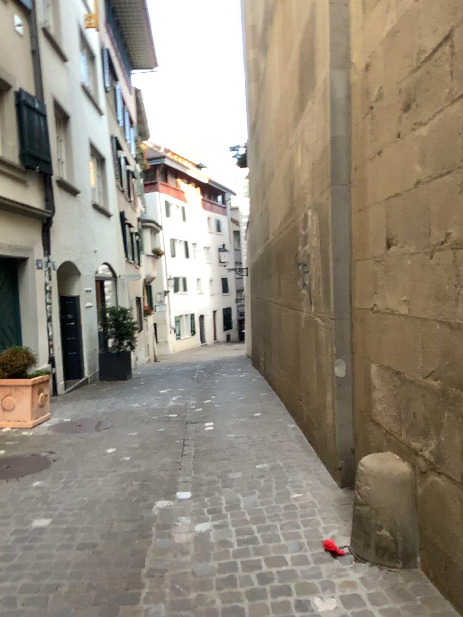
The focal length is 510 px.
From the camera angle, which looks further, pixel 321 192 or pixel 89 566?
pixel 321 192

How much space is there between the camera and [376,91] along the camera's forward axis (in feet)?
9.19

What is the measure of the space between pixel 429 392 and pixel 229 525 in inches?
56.2

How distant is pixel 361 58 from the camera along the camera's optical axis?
305cm

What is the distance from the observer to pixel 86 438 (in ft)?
16.4

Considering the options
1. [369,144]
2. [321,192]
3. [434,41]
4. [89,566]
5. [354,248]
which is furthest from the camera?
[321,192]

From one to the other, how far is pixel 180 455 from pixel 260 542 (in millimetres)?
1763

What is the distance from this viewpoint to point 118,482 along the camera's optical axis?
3.74 m

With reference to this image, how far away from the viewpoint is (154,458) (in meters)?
4.31

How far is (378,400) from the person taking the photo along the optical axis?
2885 mm

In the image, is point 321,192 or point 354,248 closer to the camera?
point 354,248

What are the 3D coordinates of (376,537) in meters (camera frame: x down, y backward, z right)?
(1.14, -2.46, 0.70)

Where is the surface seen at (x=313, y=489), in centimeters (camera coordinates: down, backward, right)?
(124, -337, 55)

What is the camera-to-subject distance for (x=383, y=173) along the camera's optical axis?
2.71 meters

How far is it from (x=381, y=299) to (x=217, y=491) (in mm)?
1741

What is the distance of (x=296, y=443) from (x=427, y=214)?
2.81 meters

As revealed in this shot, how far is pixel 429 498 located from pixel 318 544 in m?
0.69

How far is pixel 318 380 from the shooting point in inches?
166

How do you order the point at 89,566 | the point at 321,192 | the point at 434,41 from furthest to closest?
the point at 321,192, the point at 89,566, the point at 434,41

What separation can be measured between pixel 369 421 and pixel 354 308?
70 cm

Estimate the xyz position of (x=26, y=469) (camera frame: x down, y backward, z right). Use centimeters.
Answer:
(136, -411, -165)

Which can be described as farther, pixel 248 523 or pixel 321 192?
pixel 321 192

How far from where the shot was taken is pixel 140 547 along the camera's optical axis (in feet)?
8.95
